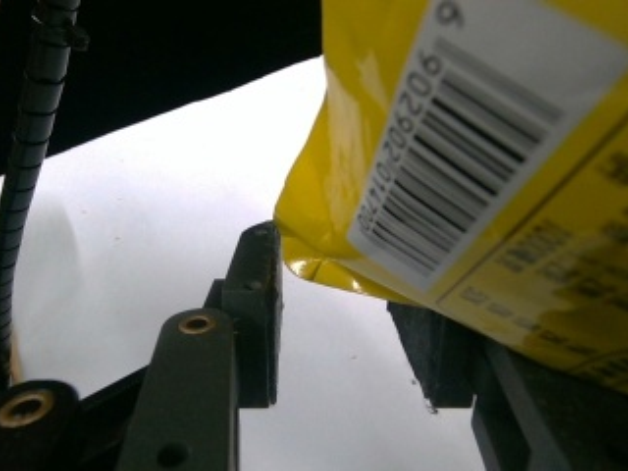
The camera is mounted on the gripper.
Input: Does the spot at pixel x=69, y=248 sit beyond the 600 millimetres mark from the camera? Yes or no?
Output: no
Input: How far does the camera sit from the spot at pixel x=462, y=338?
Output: ~7.9 centimetres
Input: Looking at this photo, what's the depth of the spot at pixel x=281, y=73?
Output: ~41.9 centimetres
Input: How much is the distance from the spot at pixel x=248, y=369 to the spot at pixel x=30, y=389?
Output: ~3.5 centimetres
